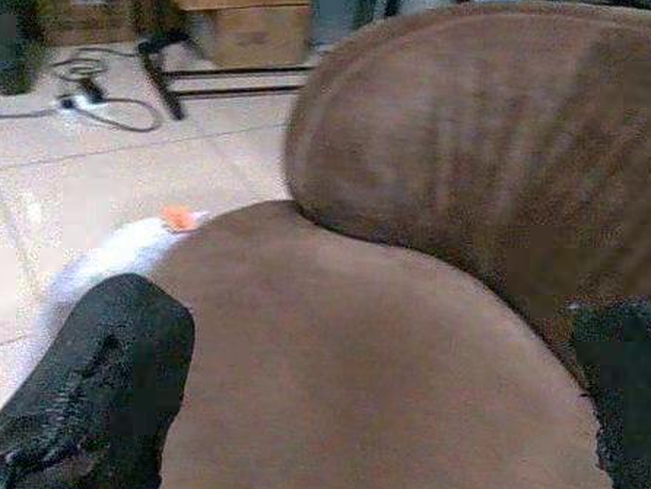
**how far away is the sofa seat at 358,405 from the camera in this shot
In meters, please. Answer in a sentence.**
From the lens, the sofa seat at 358,405 is about 0.555 meters away.

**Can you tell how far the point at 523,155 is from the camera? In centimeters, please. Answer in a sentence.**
The distance between the lens and the point at 523,155 is 69.5 centimeters.

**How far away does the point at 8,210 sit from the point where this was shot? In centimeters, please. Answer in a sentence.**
In this image, the depth of the point at 8,210 is roughly 129.2 centimeters.

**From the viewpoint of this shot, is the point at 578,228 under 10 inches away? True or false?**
False.

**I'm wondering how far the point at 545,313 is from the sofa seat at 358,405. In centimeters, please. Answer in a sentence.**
The point at 545,313 lies at a distance from the sofa seat at 358,405 of about 28.3 centimeters.

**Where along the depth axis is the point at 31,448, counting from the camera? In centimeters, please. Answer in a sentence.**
The range from the camera to the point at 31,448 is 6.4 centimeters.

